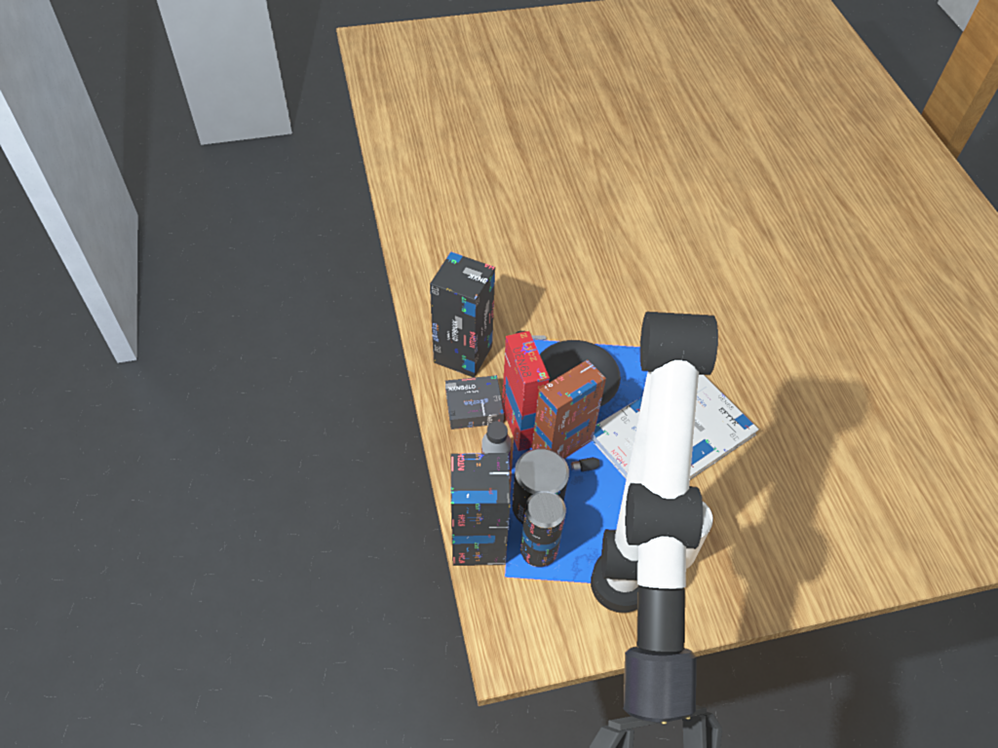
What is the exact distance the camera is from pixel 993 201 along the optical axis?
270.8 centimetres

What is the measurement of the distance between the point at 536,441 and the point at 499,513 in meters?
0.22

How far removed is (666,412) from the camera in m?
0.90

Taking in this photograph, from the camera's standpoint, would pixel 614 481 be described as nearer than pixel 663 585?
No

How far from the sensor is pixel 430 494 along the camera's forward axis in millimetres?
2063

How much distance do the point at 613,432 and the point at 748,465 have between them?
0.21 meters

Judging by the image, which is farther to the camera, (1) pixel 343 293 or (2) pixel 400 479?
(1) pixel 343 293

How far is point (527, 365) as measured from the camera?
4.011ft

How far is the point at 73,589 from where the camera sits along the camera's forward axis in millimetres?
1902

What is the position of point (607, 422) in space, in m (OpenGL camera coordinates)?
(0.168, -0.075, -1.368)

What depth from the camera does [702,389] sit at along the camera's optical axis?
55.51 inches

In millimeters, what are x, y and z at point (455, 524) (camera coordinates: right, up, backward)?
(-56, -193, -1136)

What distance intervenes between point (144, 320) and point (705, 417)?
159.4 centimetres

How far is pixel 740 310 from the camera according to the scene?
153.5cm

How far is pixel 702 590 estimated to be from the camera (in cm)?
123.2

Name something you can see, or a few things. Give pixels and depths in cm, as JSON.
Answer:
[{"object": "can", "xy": [538, 477], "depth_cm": 120.2}]

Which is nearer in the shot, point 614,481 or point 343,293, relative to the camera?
point 614,481

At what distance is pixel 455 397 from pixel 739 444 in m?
0.44
